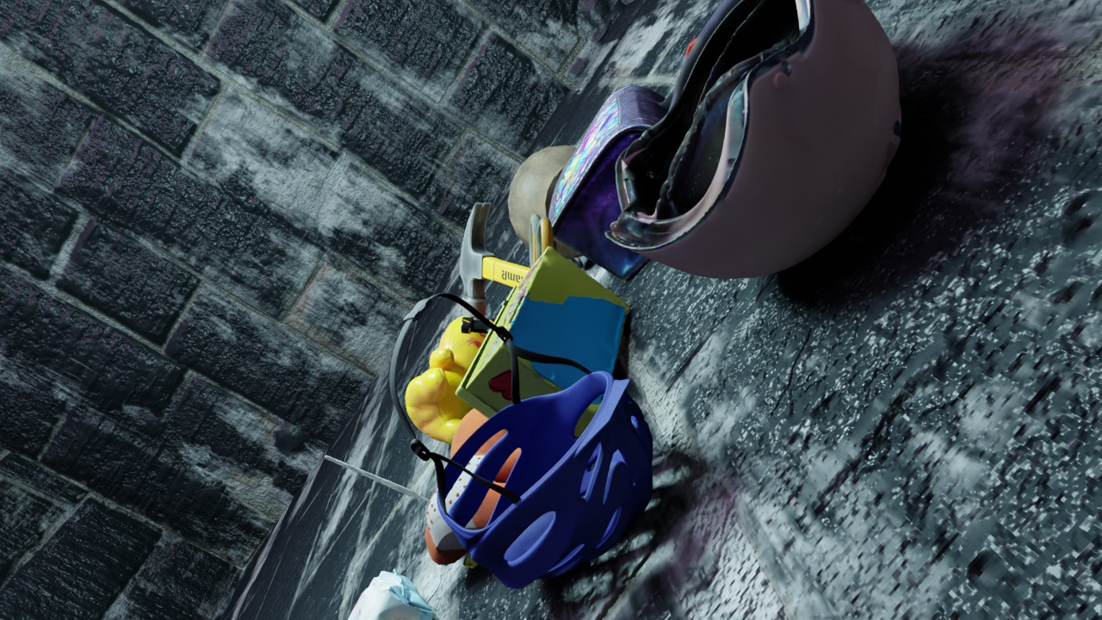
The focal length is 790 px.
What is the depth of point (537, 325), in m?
0.746
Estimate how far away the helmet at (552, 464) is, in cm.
59.2
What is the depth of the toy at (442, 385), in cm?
110.4
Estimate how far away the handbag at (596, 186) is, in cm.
95.4
